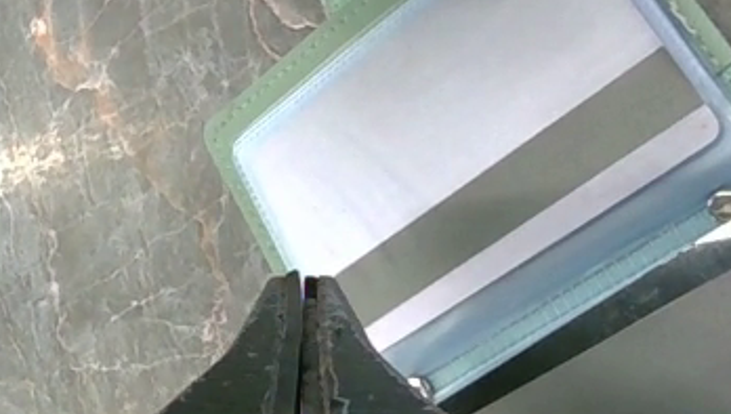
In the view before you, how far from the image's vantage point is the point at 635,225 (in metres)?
0.17

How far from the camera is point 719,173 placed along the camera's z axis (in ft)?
0.52

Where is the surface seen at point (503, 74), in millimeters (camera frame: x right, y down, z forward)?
(26, -26, 177)

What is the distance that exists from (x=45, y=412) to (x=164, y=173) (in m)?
0.08

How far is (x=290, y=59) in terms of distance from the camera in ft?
0.67

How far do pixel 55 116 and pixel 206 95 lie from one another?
53mm

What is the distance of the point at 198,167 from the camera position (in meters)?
0.22

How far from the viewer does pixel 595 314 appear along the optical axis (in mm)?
165

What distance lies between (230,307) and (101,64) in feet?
0.25

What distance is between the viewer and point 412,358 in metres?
0.18

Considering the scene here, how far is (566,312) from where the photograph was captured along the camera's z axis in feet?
0.55

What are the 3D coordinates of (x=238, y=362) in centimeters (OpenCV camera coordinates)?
(-1.5, 1.8, 10.4)

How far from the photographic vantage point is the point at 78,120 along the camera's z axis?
0.796 ft

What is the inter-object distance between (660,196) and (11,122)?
0.592 ft

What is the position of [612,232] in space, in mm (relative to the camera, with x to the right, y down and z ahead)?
(44, 4, 167)

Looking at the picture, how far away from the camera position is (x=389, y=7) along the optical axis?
19.2 cm

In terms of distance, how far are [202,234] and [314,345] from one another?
0.12 meters

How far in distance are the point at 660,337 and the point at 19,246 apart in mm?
177
